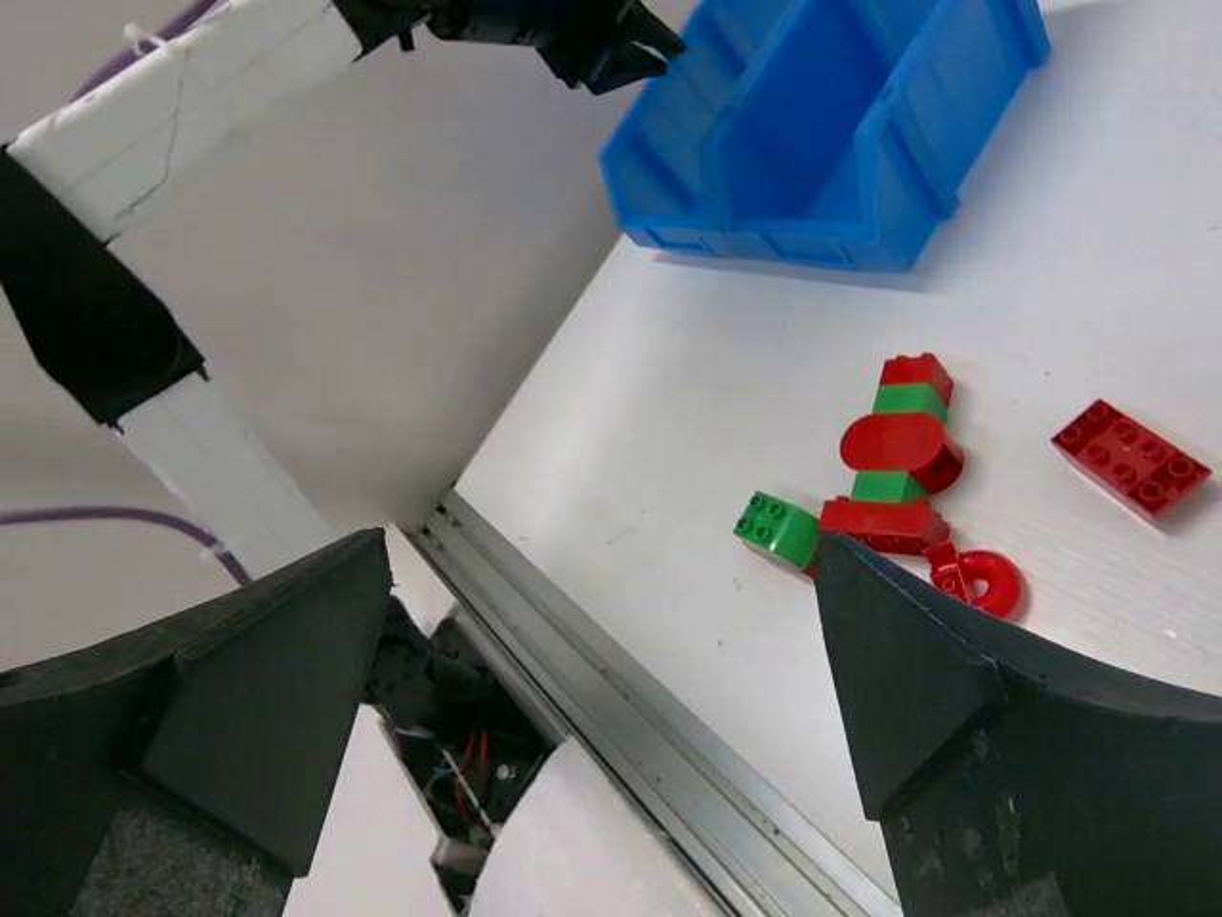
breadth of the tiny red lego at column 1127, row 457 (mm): 34
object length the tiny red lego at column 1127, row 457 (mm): 60
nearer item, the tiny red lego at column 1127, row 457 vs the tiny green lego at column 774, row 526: tiny red lego
